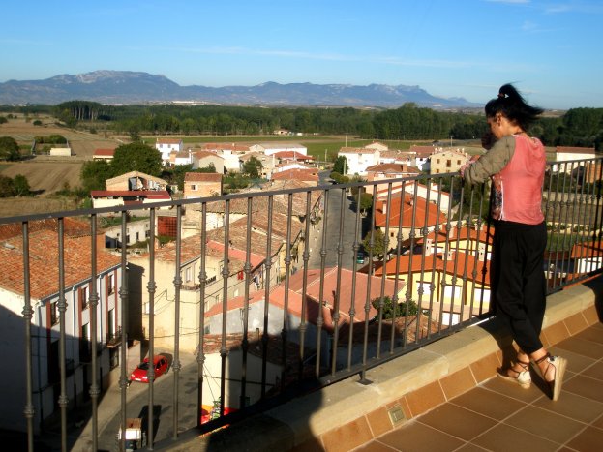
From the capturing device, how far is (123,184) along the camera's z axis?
43553 mm

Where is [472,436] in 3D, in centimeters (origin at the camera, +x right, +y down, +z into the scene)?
(76, 93, 279)

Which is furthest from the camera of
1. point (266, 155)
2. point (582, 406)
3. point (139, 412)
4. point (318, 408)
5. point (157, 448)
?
point (266, 155)

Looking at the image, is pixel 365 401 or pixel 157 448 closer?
pixel 157 448

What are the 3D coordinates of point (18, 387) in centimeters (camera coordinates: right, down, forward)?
(-403, 231, 897)

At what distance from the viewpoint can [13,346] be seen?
623 centimetres

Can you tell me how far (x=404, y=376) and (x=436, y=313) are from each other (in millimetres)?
6401

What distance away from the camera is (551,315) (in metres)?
4.05

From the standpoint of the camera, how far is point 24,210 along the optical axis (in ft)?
128

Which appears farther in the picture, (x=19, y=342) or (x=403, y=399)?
(x=19, y=342)

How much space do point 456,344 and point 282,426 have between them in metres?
1.36

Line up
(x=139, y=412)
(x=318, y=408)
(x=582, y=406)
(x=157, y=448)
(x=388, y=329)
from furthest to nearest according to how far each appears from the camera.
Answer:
(x=388, y=329) → (x=139, y=412) → (x=582, y=406) → (x=318, y=408) → (x=157, y=448)

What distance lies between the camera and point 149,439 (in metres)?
2.16

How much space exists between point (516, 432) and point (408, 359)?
62 cm

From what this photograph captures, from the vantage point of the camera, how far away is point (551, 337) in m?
3.99

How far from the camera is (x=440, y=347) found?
3.38 metres

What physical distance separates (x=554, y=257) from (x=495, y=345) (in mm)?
1535

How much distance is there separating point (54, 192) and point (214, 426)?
1932 inches

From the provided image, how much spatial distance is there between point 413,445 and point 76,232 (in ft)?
17.4

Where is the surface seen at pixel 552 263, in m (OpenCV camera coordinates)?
(1.93, 0.29, 4.83)

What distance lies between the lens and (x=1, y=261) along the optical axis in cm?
630

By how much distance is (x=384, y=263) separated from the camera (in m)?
2.70

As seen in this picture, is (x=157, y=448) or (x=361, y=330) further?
(x=361, y=330)
